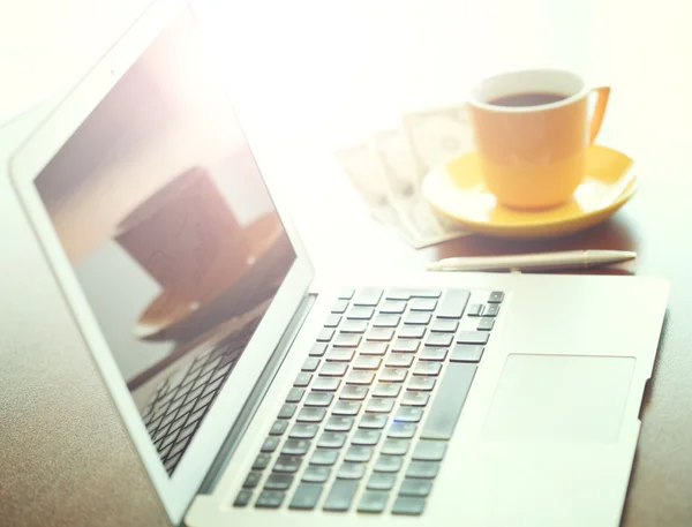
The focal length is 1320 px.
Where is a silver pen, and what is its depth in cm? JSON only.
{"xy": [536, 260], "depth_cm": 86.8}
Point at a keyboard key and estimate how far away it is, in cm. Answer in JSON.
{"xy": [449, 400], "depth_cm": 75.5}
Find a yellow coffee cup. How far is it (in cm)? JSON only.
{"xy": [534, 134], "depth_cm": 88.3}
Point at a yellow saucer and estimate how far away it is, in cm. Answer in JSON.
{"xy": [546, 223], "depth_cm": 87.9}
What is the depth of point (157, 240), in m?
0.770
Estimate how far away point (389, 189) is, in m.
0.999
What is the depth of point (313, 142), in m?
1.128
